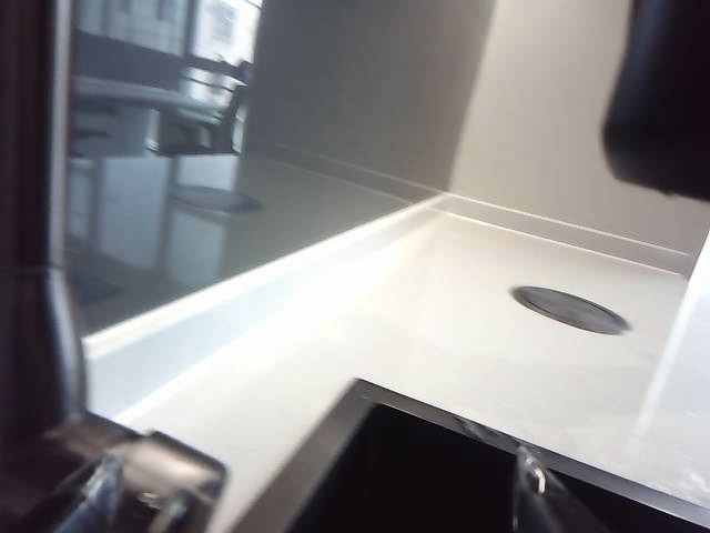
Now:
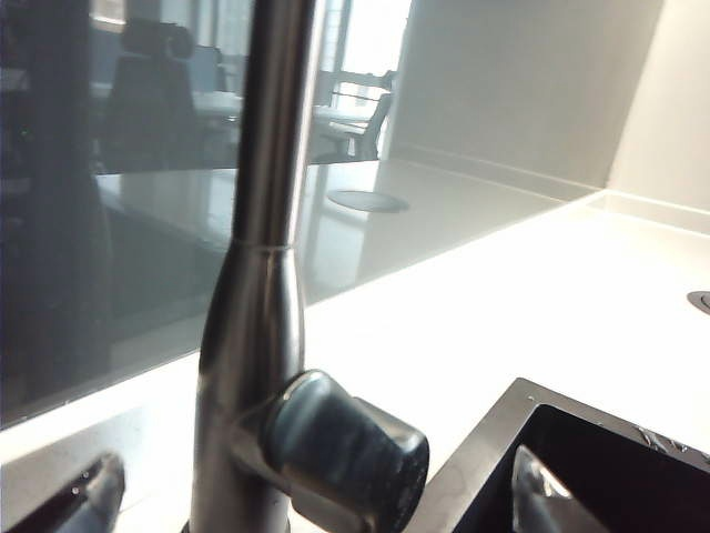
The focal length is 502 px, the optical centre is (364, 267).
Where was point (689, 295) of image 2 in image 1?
[512, 290]
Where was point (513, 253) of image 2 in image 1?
[361, 254]
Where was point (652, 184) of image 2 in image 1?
[487, 189]
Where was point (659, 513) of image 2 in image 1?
[478, 496]
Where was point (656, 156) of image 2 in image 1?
[490, 163]
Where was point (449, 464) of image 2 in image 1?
[278, 477]
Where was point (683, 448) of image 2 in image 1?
[496, 433]
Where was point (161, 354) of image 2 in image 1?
out of view
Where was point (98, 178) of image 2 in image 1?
out of view
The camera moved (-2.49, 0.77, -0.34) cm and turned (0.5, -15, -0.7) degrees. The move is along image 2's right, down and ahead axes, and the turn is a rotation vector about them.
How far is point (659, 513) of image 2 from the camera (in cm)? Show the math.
Match in image 1: (478, 496)
Lens distortion: small
With the camera's turn undone = (478, 496) rotated by (-0.5, 15, 0.7) degrees = (626, 527)
Parallax in x = 626 - 659 = -33 px
Pixels from centre = 626 - 364 = 262 px
Depth = (focal length * move right - pixels from centre * move ahead) / parallax = (502 * (-2.49) - 262 * (-0.34)) / (-33) = (-1249.98 - (-89.08)) / (-33) = -1160.9 / (-33) = 35.2 cm
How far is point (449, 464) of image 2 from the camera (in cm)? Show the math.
Match in image 1: (278, 477)
Lens distortion: small
With the camera's turn undone = (278, 477) rotated by (-0.5, 15, 0.7) degrees = (408, 480)
Parallax in x = 408 - 449 = -41 px
Pixels from centre = 408 - 364 = 44 px
Depth = (focal length * move right - pixels from centre * move ahead) / parallax = (502 * (-2.49) - 44 * (-0.34)) / (-41) = (-1249.98 - (-14.96)) / (-41) = -1235.02 / (-41) = 30.1 cm
